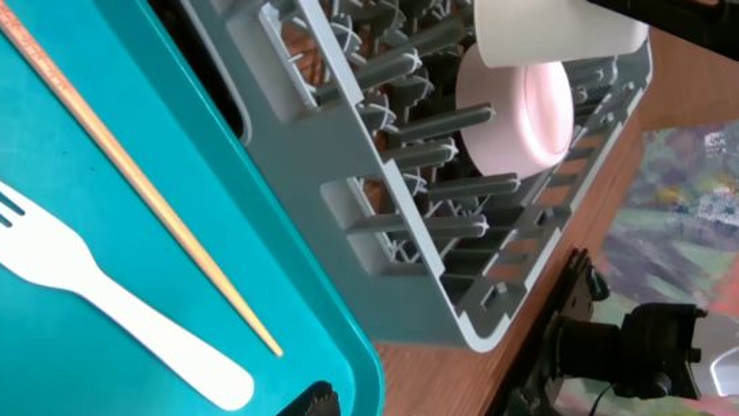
- If the wooden chopstick @ (206,265) were shoved sideways into the white fork @ (36,246), which side of the wooden chopstick @ (206,265) would take the hit, right or left, as the camera sees it?
= left
- If the gripper were directly over the wooden chopstick @ (206,265) but should be over the white fork @ (36,246), which way should it shift to correct the error, right or left?
= left
